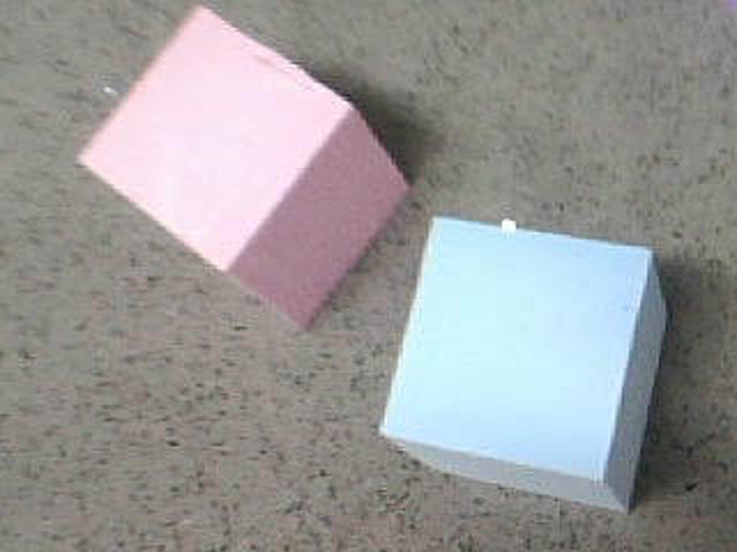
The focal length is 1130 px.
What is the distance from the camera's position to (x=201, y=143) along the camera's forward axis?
1.091ft

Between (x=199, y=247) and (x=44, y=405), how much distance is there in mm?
107

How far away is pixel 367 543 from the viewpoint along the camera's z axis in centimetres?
34.0

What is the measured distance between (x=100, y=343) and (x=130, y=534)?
0.221ft

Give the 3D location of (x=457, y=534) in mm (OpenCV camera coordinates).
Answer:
(26, 77, 333)

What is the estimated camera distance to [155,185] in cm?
33.3

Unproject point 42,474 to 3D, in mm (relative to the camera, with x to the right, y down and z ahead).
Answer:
(-108, 66, 384)

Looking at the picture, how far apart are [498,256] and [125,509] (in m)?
0.16

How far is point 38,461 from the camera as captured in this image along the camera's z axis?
1.267 ft

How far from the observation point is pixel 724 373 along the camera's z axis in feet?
1.06

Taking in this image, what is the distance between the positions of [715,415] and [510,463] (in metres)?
0.08

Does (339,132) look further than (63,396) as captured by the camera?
No

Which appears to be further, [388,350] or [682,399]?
[388,350]

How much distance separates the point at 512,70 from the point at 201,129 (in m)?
0.11

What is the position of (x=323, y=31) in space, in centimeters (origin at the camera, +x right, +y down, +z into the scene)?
(-1.5, -8.6, 40.8)

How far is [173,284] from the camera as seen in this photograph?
1.287 ft

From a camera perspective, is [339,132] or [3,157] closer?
[339,132]

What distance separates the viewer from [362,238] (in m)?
0.37

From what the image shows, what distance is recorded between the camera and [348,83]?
0.40 metres

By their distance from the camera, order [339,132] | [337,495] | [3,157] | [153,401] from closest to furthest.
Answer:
[339,132], [337,495], [153,401], [3,157]

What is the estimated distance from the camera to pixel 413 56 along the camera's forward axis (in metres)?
0.39

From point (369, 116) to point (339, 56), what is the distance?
0.03 meters

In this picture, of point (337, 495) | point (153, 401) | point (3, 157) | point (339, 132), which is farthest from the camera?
point (3, 157)
